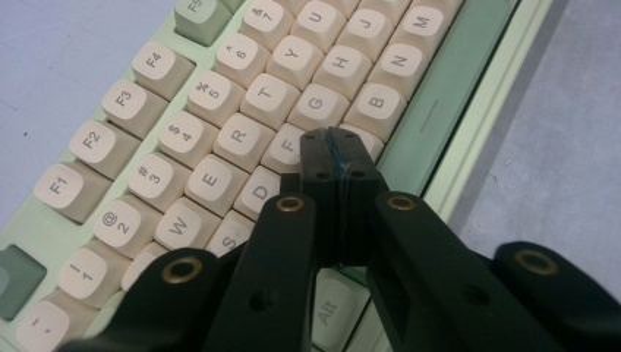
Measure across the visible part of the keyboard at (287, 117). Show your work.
True size ≈ 20.8 cm
Opposite edges: (21, 207), (533, 35)
Size in the image = √((533 - 21)² + (207 - 35)²) = 540 px
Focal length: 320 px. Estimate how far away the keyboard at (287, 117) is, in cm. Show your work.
Depth = focal length · true size / size in the image = 320 · 20.8 / 540 = 12.3 cm
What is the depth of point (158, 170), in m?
0.111
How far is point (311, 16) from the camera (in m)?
0.125
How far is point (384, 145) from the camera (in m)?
0.113
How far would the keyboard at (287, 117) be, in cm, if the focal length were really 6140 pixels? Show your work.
Depth = focal length · true size / size in the image = 6140 · 20.8 / 540 = 236.5 cm
